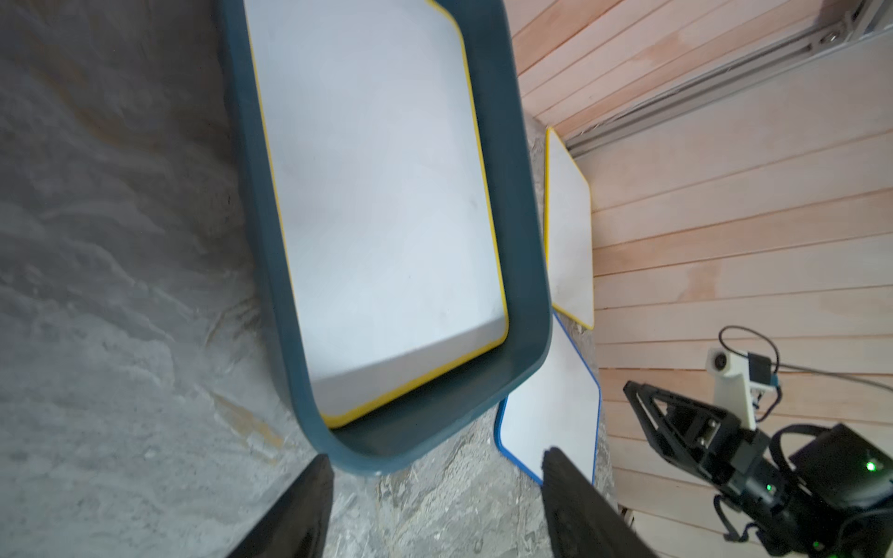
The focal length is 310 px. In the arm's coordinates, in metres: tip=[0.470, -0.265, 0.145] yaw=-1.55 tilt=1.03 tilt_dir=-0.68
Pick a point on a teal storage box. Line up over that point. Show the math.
Teal storage box: pixel (389, 442)
Spot straight below the gripper: (277, 419)
Gap right in the picture ≈ 0.033 m
Gap up in the picture ≈ -0.008 m
Picture right, in the arm's axes = (cos(yaw), sin(yaw)) = (cos(-1.55), sin(-1.55)) = (0.021, -1.000)
Picture up, in the arm's axes = (-sin(yaw), cos(yaw)) = (1.000, 0.021)
Move = gap right × picture right + gap up × picture up = 0.033 × (0.021, -1.000) + (-0.008) × (1.000, 0.021) = (-0.007, -0.033) m
New position = tip + move = (0.470, -0.265) + (-0.007, -0.033) = (0.463, -0.298) m
Distance to move = √((-0.007)² + (-0.033)²) = 0.034 m
Lined up before moving (within 0.02 m)? 0.034 ≥ 0.02, so no
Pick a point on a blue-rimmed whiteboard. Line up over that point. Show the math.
Blue-rimmed whiteboard: pixel (547, 415)
Spot straight below the gripper: (277, 419)
Gap right in the picture ≈ 0.346 m
Gap up in the picture ≈ -0.032 m
Picture right, in the arm's axes = (cos(yaw), sin(yaw)) = (cos(-1.55), sin(-1.55)) = (0.021, -1.000)
Picture up, in the arm's axes = (-sin(yaw), cos(yaw)) = (1.000, 0.021)
Move = gap right × picture right + gap up × picture up = 0.346 × (0.021, -1.000) + (-0.032) × (1.000, 0.021) = (-0.025, -0.347) m
New position = tip + move = (0.470, -0.265) + (-0.025, -0.347) = (0.445, -0.612) m
Distance to move = √((-0.025)² + (-0.347)²) = 0.348 m
Lined up before moving (within 0.02 m)? 0.348 ≥ 0.02, so no
